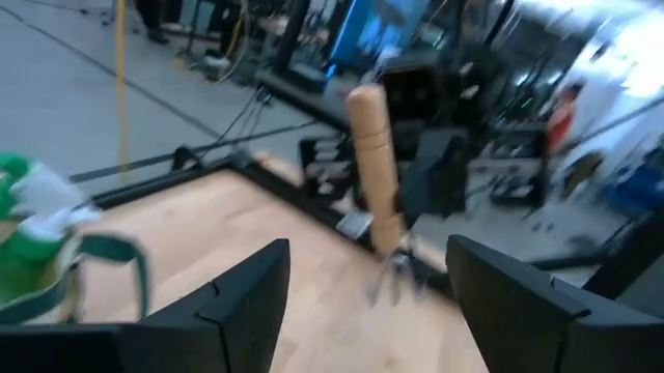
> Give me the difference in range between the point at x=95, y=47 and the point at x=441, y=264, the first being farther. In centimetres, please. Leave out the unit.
287
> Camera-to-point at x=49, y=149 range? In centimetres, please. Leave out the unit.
189
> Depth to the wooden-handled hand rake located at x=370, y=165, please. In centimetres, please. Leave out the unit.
17
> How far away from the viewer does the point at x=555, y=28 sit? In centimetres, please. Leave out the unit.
414
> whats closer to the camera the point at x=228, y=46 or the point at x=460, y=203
point at x=460, y=203
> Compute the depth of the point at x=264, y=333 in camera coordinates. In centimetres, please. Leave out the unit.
8
